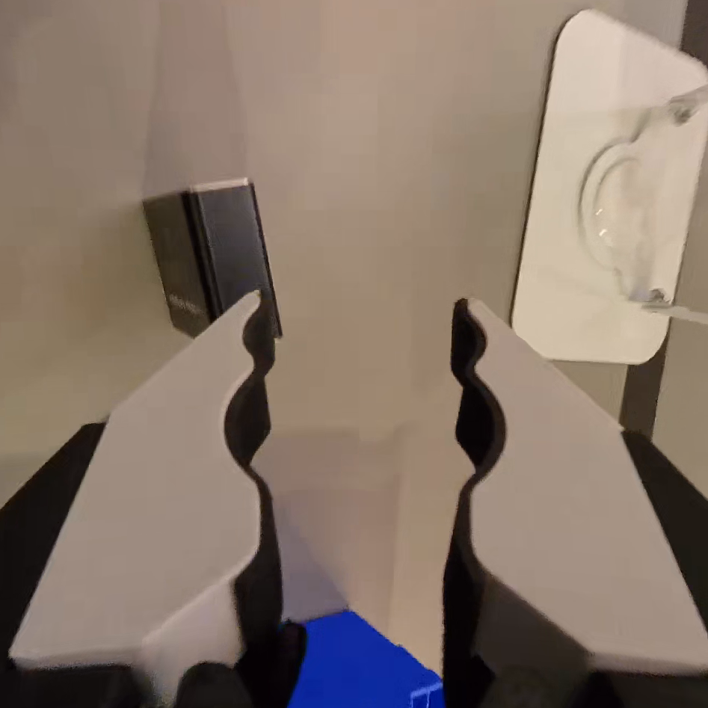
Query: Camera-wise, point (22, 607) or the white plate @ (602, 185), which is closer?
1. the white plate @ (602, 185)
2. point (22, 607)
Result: 2.
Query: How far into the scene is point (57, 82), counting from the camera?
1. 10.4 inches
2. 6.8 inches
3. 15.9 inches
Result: 1.
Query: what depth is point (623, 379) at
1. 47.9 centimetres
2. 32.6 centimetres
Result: 1.
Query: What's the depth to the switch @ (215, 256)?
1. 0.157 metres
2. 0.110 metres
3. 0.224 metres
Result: 3.
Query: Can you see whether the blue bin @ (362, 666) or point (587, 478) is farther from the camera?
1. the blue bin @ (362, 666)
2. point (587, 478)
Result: 1.
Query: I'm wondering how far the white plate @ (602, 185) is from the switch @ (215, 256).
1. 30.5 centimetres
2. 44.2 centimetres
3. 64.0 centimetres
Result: 1.
